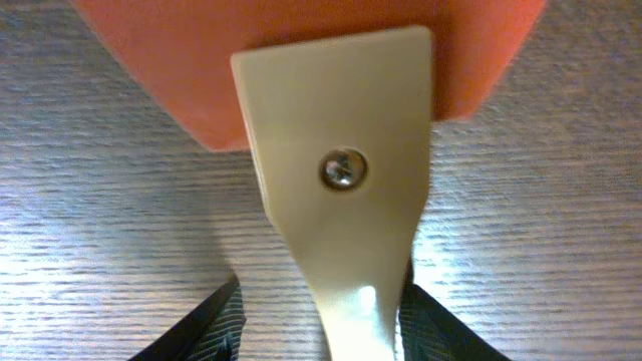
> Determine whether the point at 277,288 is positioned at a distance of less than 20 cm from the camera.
yep
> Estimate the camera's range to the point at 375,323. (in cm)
8.3 cm
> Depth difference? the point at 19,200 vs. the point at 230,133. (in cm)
2.1 cm
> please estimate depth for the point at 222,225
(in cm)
8.8 cm
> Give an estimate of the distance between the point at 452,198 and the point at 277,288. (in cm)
5.6 cm
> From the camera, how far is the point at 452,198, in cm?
8.5 cm
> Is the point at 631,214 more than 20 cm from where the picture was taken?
nope
